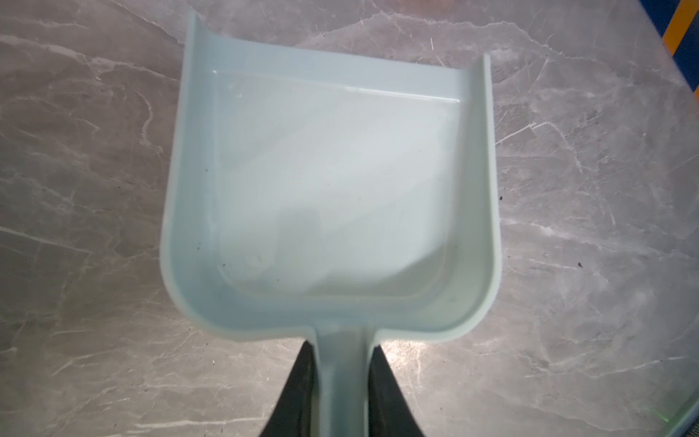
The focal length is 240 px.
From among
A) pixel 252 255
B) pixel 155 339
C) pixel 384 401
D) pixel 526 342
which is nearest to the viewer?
pixel 384 401

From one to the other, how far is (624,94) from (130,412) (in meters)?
0.532

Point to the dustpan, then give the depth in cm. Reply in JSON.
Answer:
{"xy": [332, 189], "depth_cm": 11.1}

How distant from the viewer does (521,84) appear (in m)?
0.250

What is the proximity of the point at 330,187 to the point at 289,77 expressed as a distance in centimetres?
5.0

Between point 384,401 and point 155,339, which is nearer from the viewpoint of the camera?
point 384,401

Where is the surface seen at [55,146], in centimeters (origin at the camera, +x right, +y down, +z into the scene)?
(-20.8, -4.6, 17.8)

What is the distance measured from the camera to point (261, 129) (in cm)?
10.8

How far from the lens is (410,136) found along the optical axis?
119 millimetres

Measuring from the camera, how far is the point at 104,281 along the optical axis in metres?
0.174

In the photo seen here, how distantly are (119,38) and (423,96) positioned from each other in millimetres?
241

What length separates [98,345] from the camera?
16.9 centimetres

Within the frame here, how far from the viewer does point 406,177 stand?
117 millimetres

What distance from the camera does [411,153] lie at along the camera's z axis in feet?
0.389

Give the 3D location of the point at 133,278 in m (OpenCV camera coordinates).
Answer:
(-0.149, 0.044, 0.177)

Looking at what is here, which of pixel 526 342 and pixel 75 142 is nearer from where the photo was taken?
pixel 75 142

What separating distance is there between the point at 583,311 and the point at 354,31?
32.8 cm

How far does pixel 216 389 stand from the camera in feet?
0.581
